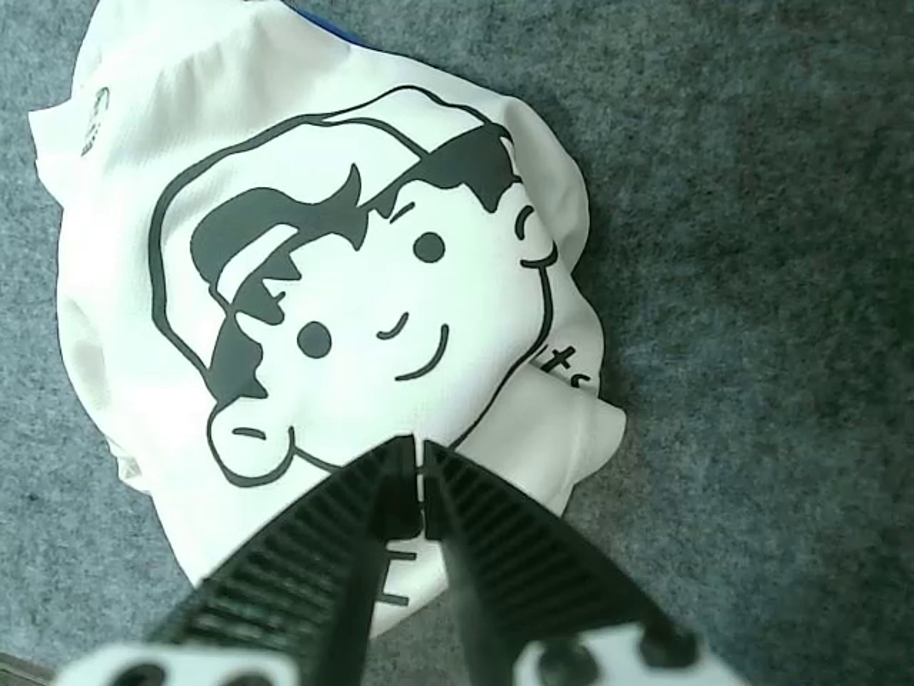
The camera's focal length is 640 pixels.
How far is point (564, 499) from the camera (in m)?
0.217
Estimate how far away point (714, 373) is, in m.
0.230
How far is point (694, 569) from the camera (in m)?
0.236
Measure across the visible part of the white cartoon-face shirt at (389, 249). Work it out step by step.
Physical size ≈ 18.5 cm
Endpoints: (59, 307), (585, 216)
Size in the image = √((585 - 59)² + (307 - 216)²) = 534 px
